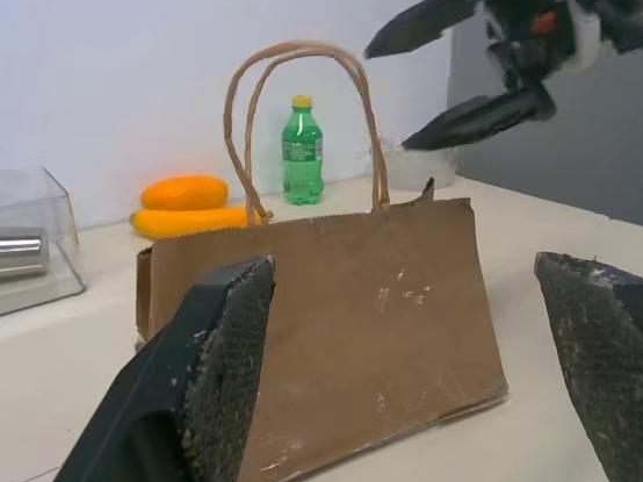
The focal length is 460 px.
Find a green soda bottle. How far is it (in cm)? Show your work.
Pixel: (303, 184)
Opposite edges: (301, 96), (303, 203)
Apparent size = √((303 - 301)² + (203 - 96)²) = 107 px
Real size ≈ 16.0 cm
Distance from the camera = focal length × real size / apparent size = 460 × 16.0 / 107 = 68.8 cm
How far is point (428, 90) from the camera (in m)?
0.915
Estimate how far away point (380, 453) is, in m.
0.261
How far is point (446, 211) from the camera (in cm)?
28.8
